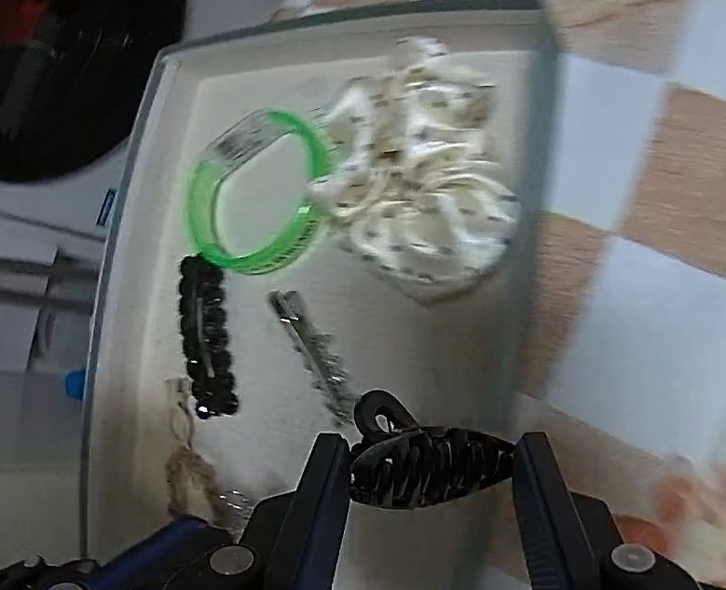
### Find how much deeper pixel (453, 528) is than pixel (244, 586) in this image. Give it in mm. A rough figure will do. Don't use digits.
One hundred thirty-one millimetres.

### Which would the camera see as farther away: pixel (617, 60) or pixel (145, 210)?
Pixel (145, 210).

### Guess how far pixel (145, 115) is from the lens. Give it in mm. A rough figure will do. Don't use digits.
Two hundred eighty-five millimetres.

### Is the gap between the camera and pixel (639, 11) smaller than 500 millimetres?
Yes.

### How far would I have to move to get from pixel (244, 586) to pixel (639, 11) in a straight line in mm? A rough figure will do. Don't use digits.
Two hundred thirty-eight millimetres.

